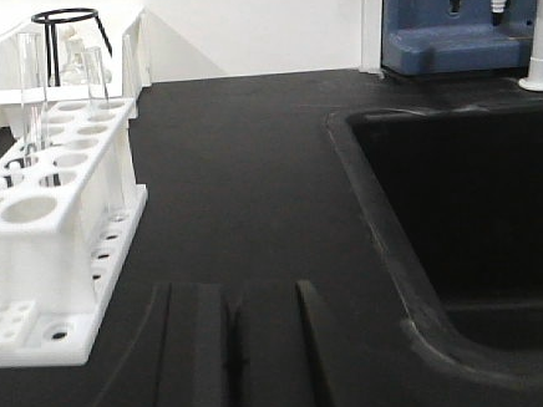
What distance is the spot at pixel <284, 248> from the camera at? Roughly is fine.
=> 0.48 m
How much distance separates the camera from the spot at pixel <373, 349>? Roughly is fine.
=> 0.38 m
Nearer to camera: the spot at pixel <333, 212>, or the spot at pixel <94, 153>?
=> The spot at pixel <94, 153>
